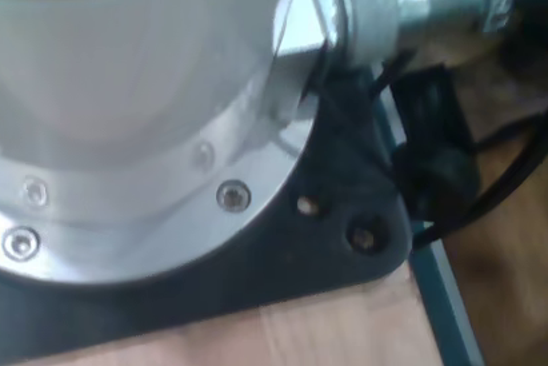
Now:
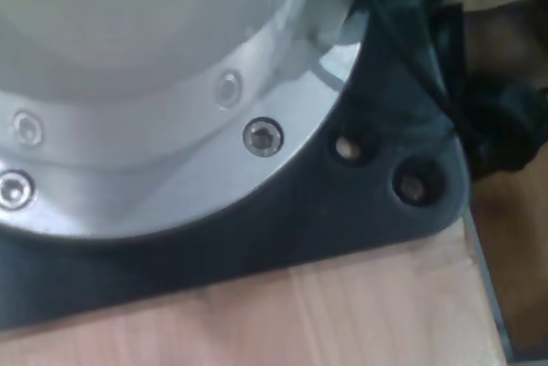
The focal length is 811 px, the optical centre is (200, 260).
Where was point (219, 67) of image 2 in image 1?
[195, 138]
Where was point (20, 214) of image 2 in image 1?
[28, 264]
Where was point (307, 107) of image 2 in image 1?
[270, 171]
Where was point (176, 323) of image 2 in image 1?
[162, 357]
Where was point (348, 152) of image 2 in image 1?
[308, 209]
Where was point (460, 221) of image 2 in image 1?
[405, 265]
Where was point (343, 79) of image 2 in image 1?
[300, 148]
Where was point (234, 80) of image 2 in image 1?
[207, 150]
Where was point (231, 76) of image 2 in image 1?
[204, 146]
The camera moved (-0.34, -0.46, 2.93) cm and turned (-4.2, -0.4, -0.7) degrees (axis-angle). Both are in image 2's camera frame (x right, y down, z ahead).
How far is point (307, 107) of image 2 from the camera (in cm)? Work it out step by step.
In image 1: (270, 171)
Lens distortion: small
With the camera's turn undone = (270, 171) rotated by (4.2, 0.4, 0.7) degrees = (278, 111)
Disparity in x = 278 − 307 = -29 px
Pixels from centre = 278 − 200 = 78 px
Depth = (focal length × move right − pixels from centre × move ahead) ÷ disparity = (811 × (-0.34) − 78 × 2.93) ÷ (-29) = (-275.74 − 228.54) ÷ (-29) = -504.28 ÷ (-29) = 17.4 cm
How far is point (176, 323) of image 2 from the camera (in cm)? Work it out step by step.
In image 1: (162, 357)
Lens distortion: small
With the camera's turn undone = (162, 357) rotated by (4.2, 0.4, 0.7) degrees = (167, 297)
Disparity in y = 297 − 323 = -26 px
Pixels from centre = 297 − 260 = 37 px
Depth = (focal length × move down − pixels from centre × move ahead) ÷ disparity = (811 × (-0.46) − 37 × 2.93) ÷ (-26) = (-373.06 − 108.41) ÷ (-26) = -481.47 ÷ (-26) = 18.5 cm
